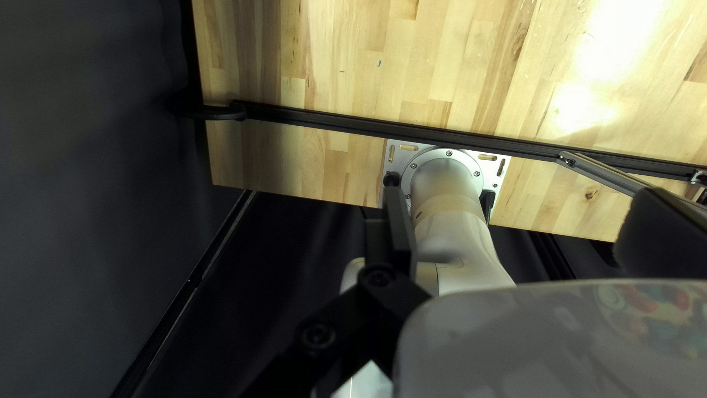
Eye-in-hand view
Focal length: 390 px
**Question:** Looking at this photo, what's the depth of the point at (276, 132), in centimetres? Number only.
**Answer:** 61.1

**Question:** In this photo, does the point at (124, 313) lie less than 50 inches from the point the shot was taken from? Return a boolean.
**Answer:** true

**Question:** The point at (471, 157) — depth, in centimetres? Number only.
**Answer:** 58.2

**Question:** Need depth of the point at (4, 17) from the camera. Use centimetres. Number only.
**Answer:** 36.7

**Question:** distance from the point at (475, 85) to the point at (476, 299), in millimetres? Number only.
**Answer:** 518

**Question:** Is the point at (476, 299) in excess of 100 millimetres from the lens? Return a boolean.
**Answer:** false

